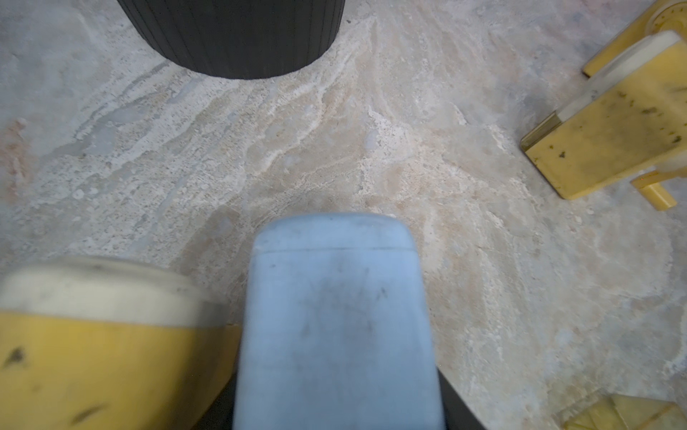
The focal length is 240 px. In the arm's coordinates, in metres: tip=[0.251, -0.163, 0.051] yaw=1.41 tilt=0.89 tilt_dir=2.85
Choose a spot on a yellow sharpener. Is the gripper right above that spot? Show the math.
Yellow sharpener: at (93, 354)
Going straight down, the gripper lands at: (338, 354)
Error right in the picture ~ -0.060 m
Error up in the picture ~ 0.004 m
Picture right, in the arm's axes = (cos(yaw), sin(yaw)) = (cos(1.41), sin(1.41)) = (0.160, 0.987)
Picture up, in the arm's axes = (-sin(yaw), cos(yaw)) = (-0.987, 0.160)
Move = error right * picture right + error up * picture up = -0.060 * (0.160, 0.987) + 0.004 * (-0.987, 0.160) = (-0.014, -0.059) m
Target = tip + move = (0.251, -0.163) + (-0.014, -0.059) = (0.237, -0.222) m
Distance to move = sqrt((-0.014)**2 + (-0.059)**2) = 0.061 m
Lined up (within 0.02 m)? 0.061 >= 0.02, so no
